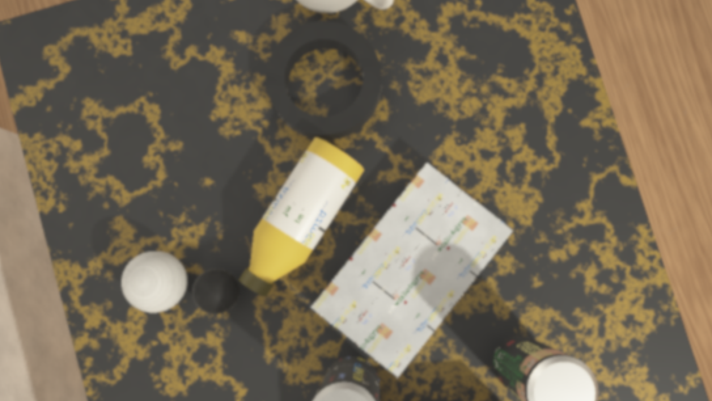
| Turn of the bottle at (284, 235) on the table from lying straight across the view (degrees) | 57 |
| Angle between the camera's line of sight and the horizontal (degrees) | 83 |
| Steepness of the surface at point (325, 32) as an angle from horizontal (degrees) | 2 |
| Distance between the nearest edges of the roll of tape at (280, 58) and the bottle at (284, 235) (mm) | 5 |
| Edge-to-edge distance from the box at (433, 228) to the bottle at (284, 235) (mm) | 31 |
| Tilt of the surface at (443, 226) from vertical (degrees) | 90 |
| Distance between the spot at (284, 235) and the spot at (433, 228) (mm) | 137 |
